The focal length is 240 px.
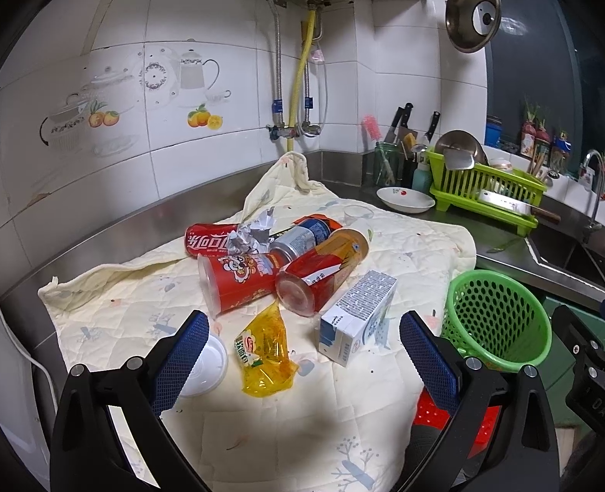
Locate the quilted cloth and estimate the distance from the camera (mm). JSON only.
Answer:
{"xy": [264, 428], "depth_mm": 178}

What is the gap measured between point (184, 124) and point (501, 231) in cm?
89.2

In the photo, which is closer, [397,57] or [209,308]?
[209,308]

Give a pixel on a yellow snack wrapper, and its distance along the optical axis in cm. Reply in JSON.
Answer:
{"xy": [264, 357], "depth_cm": 22.5}

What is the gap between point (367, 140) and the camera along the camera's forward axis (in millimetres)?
822

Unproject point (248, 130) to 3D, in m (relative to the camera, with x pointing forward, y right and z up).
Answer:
(0.576, -0.146, 0.311)

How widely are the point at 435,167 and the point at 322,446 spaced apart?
2.341ft

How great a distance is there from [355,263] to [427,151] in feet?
1.585

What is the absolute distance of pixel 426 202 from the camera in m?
0.659

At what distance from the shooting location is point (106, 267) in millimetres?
300

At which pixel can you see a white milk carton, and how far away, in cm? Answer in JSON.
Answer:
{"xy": [358, 319], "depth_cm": 22.5}

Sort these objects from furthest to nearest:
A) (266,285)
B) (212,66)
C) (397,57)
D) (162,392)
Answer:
(397,57) → (212,66) → (266,285) → (162,392)

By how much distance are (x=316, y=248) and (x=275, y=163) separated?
0.400 meters

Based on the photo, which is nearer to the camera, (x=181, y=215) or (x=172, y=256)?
(x=172, y=256)

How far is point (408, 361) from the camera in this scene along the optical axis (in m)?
0.238

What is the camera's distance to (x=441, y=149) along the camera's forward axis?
598 mm

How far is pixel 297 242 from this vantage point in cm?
36.3

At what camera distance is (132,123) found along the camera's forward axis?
321mm

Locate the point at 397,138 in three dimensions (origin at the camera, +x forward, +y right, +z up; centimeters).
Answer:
(88.3, 40.7, 46.1)

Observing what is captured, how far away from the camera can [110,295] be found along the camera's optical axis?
0.326m
